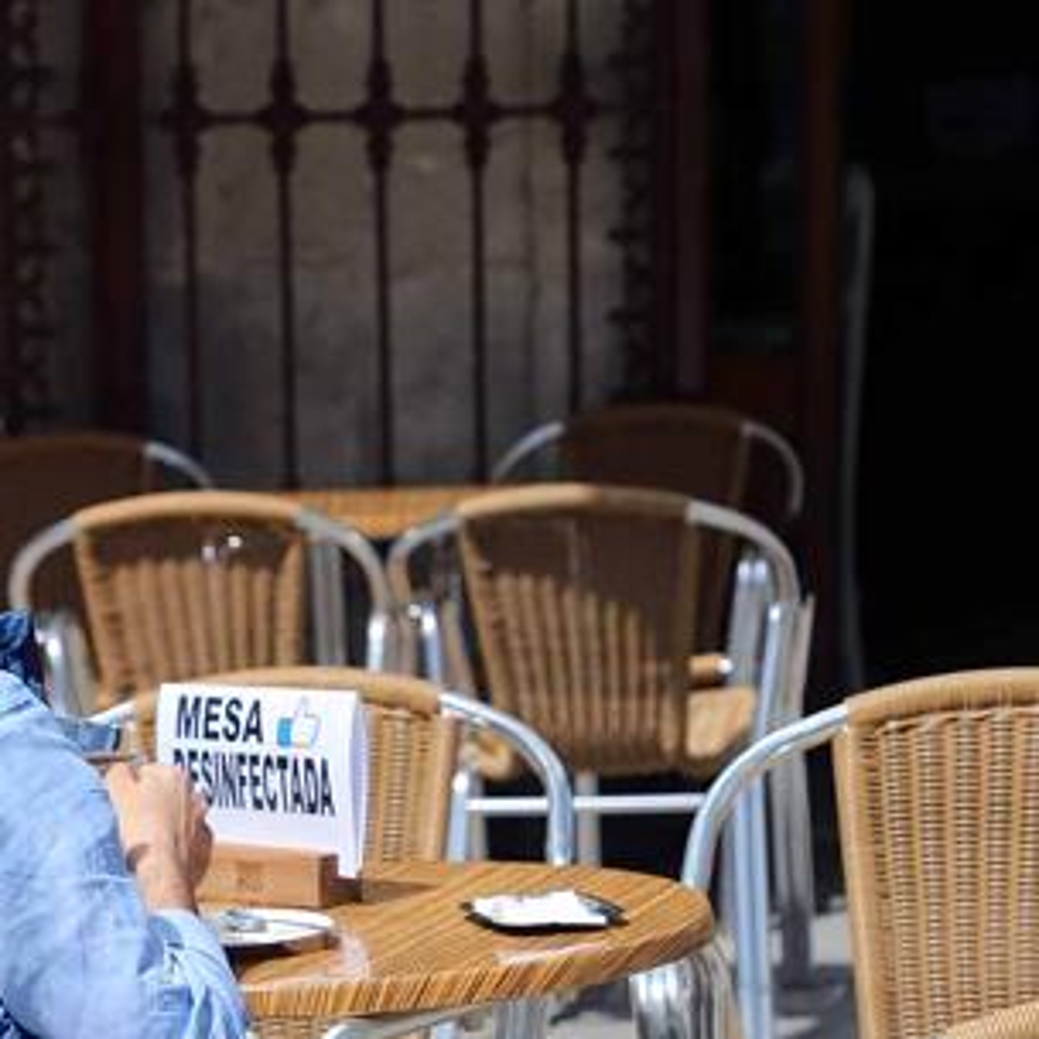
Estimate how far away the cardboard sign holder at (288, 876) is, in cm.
688.7
